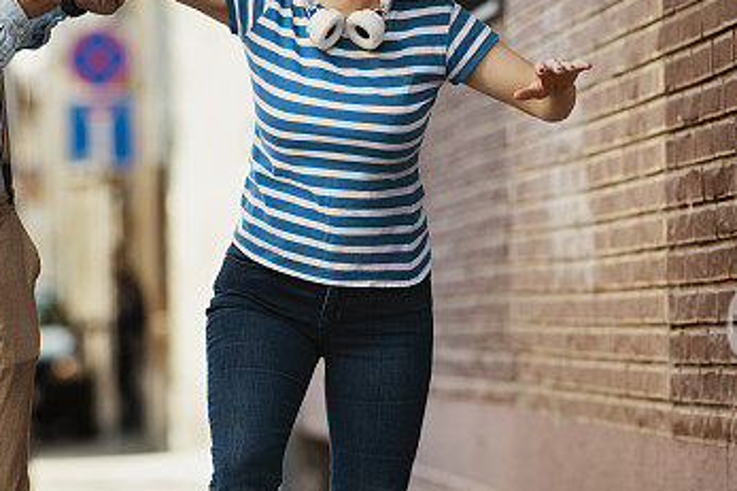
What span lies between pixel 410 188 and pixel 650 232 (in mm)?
1821

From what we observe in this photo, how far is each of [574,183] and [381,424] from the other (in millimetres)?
2655

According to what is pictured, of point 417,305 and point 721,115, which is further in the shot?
point 721,115

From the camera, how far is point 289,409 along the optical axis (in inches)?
187

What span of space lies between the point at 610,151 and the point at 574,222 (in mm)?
489

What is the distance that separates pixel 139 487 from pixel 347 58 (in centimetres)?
1299

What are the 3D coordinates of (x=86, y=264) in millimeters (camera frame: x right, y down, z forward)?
(-5133, 347, 40906)

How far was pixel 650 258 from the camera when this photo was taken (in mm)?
6448

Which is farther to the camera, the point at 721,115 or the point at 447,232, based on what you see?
the point at 447,232

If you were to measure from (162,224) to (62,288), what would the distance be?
2026 cm

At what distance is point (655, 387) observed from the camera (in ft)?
20.9

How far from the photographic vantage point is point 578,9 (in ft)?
23.8

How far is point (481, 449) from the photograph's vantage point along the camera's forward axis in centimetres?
851

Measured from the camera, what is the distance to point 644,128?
21.4ft

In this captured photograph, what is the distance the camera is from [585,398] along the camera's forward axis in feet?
23.4

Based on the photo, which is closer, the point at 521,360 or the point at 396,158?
the point at 396,158

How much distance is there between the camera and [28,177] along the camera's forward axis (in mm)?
44265

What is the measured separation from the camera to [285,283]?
185 inches

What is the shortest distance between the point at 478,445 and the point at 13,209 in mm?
3874

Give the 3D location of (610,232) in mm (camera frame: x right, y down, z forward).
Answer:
(736, -38, 6860)

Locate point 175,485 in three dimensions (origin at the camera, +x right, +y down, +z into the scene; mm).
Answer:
(-1497, 1858, 17386)

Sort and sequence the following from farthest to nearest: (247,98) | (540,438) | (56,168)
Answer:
(56,168) > (247,98) > (540,438)

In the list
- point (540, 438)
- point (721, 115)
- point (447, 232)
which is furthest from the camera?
point (447, 232)
